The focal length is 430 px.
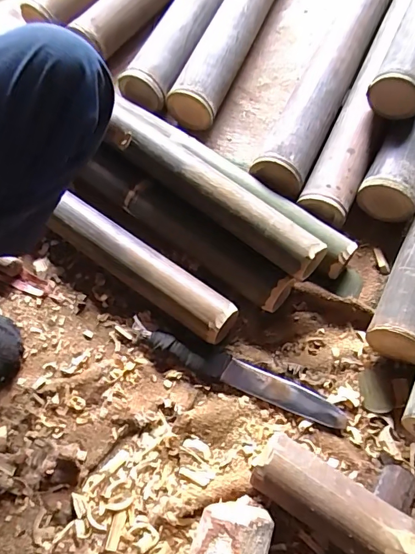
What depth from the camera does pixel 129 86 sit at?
2.281ft

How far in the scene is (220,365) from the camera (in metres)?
0.529

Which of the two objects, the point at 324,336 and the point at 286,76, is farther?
the point at 286,76

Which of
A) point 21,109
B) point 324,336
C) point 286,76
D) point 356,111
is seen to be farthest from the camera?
point 286,76

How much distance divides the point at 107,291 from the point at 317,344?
0.291 m

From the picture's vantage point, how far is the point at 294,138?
1.955ft

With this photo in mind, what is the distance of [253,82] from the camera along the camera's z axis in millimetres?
784

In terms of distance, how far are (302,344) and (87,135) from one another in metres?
0.350

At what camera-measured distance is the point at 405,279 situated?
511 millimetres

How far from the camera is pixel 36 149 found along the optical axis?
1.130ft

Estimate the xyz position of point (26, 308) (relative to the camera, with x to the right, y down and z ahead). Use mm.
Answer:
(-243, 43, 604)

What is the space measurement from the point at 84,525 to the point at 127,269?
294 mm

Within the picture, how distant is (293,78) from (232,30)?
13.5cm

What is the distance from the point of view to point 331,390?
520mm

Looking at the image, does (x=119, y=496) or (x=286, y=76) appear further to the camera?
(x=286, y=76)

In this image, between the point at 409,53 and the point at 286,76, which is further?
the point at 286,76

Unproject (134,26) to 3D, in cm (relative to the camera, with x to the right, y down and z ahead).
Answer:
(-13.7, -47.3, 83.2)

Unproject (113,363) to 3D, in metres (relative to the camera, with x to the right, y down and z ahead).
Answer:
(-0.118, 0.110, 0.557)

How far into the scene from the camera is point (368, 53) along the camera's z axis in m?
0.710

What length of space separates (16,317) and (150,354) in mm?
193

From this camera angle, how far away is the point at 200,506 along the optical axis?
1.541 ft

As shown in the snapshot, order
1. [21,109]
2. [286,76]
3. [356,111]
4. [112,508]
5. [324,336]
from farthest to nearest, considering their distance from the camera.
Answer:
[286,76]
[356,111]
[324,336]
[112,508]
[21,109]

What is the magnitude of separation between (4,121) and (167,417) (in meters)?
0.352
